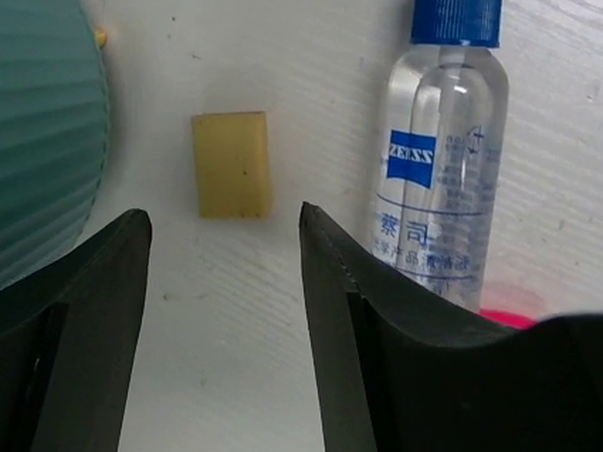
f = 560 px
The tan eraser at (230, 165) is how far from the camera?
17.2 centimeters
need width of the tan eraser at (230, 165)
2.3 centimeters
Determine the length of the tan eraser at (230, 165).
3.4 centimeters
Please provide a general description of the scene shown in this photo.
Two dark gripper fingers extend over a pale surface, with a small tan rectangular block lying ahead of them. To the right is a clear bottle with a blue cap and a blue ZEISS label, and a ridged teal object is partly visible at the left. A bright pinkish-red item is partly hidden behind the right finger.
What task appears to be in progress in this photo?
The open gripper appears to be positioned to pick up the small tan block.
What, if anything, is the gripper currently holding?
The gripper does not appear to be holding anything.
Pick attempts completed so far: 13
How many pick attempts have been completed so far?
13 pick attempts
